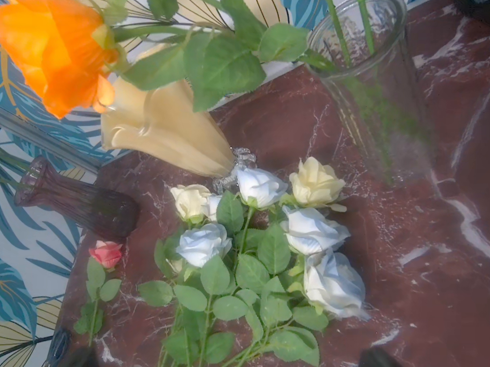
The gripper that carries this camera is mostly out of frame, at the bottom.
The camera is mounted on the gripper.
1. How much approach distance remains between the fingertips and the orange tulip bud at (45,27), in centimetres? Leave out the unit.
10.9
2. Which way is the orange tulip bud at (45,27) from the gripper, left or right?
left
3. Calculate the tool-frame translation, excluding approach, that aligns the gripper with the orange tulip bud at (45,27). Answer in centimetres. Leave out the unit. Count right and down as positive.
(-9.3, -8.8)
